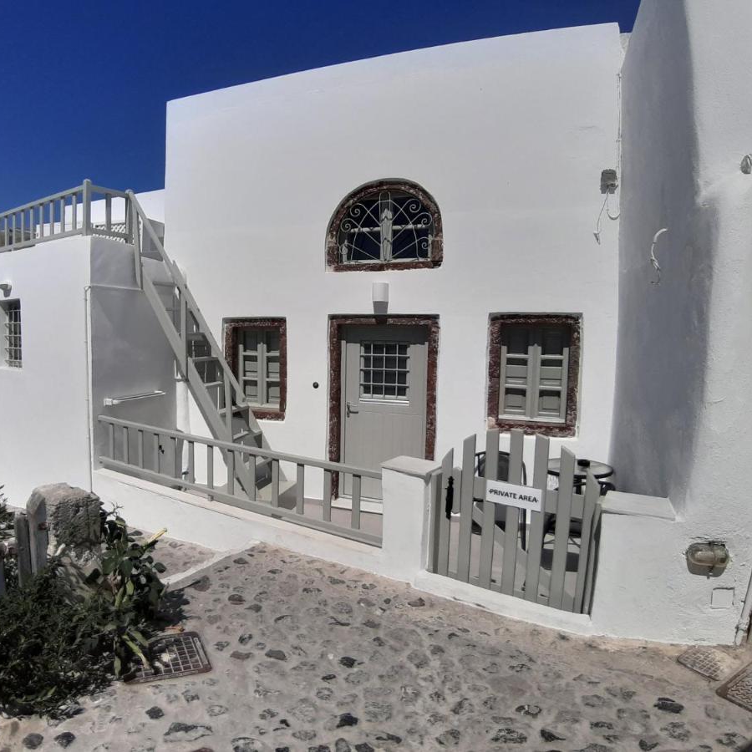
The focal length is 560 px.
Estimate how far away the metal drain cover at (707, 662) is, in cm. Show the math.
Edges: (685, 649), (731, 674)
Physical span ≈ 30.4 cm
Span in the image = √((731 - 685)² + (674 - 649)²) = 52 px
Distance from the camera = focal length · physical span / span in the image = 560 · 30.4 / 52 = 327.4 cm
